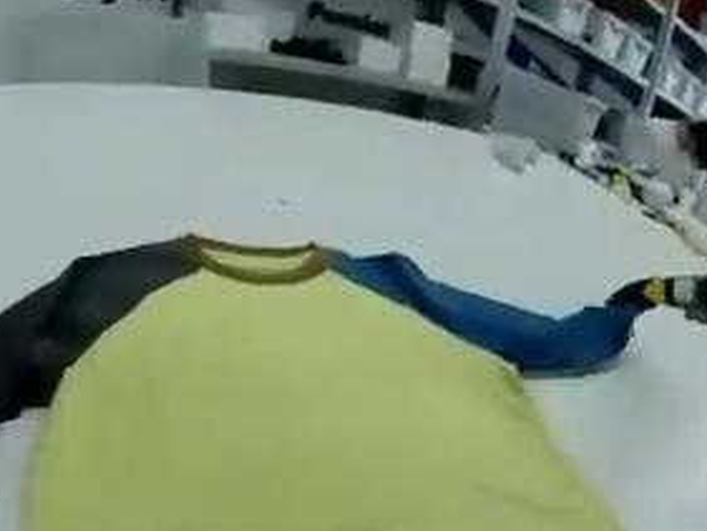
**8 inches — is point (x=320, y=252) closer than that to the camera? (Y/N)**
N

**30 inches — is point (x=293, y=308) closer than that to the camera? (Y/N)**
Y

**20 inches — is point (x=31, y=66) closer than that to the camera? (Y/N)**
N

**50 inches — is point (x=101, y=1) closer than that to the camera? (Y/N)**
N

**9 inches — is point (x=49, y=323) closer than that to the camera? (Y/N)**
N

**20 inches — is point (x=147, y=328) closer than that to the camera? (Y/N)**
Y

